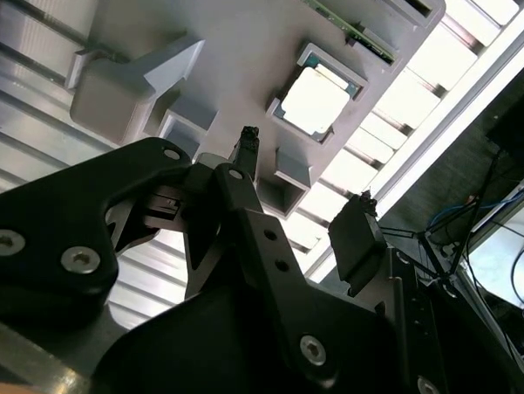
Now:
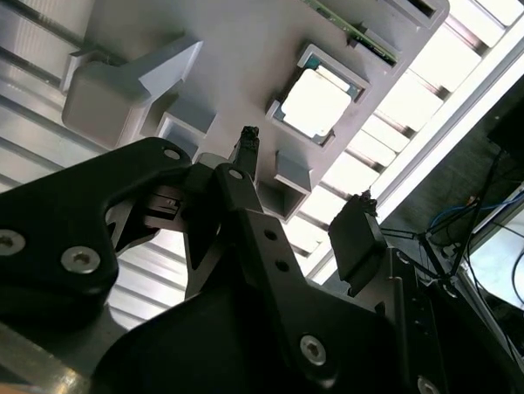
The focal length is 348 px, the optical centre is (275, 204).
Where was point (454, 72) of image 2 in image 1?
[451, 70]
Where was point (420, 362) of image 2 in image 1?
on the gripper
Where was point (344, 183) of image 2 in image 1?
[343, 179]
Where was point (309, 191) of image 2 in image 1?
[308, 187]
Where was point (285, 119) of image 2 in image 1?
[285, 116]
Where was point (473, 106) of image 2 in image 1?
[470, 104]
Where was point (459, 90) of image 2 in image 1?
[455, 88]
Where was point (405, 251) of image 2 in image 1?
[405, 250]
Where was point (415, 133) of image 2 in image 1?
[412, 130]
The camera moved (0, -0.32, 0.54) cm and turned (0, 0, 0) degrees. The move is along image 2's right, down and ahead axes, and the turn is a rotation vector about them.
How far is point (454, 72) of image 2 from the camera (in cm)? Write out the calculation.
Same point in image 1: (451, 70)
Lens distortion: small
Corrected for the turn = (451, 70) rotated by (0, 0, 0) degrees = (451, 70)
Shift in x = 451 - 454 = -3 px, too small to triangulate
Depth by eye: about 26.9 cm
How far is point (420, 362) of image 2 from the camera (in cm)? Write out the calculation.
Same point in image 1: it moves with the camera, so can't triangulate
Depth by eye: about 7.3 cm
